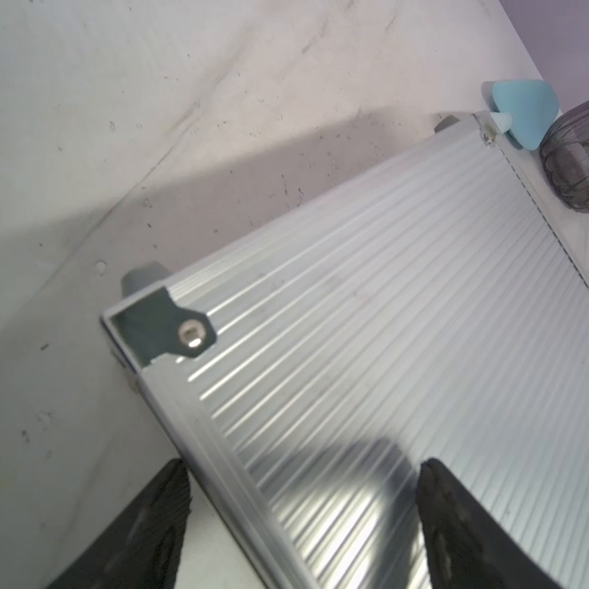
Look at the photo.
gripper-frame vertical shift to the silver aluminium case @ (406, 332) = Up by 25mm.
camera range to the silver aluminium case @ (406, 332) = 112mm.
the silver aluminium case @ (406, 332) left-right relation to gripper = Right.
